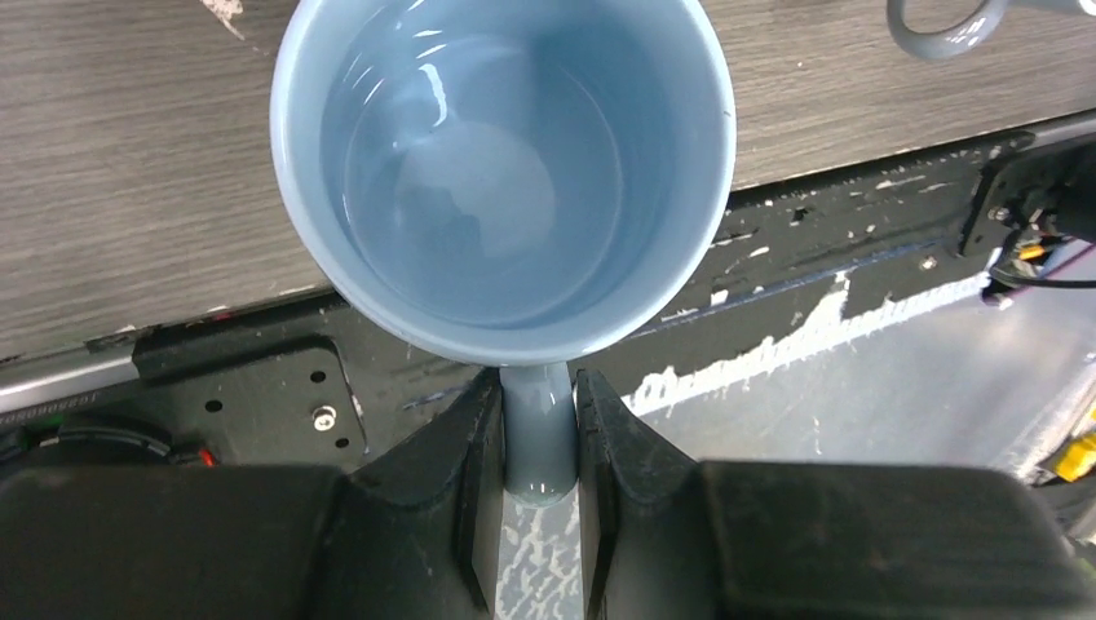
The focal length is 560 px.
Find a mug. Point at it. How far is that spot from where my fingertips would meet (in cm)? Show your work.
Where the fingertips would meet: at (538, 380), depth ≈ 14.9 cm
Mug: at (504, 132), depth ≈ 13.8 cm
Forward = object depth − fingertip depth = 13.8 − 14.9 = -1.1 cm
Right of the fingertips ≈ -0.8 cm
Down from the fingertips ≈ -6.3 cm
Total distance = √(forward² + right² + down²) = √((-1.1)² + (-0.8)² + (-6.3)²) = 6.4 cm
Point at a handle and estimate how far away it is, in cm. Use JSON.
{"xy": [538, 401], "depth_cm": 12.3}
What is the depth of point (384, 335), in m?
0.24
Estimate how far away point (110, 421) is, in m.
0.20
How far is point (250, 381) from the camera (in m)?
0.23
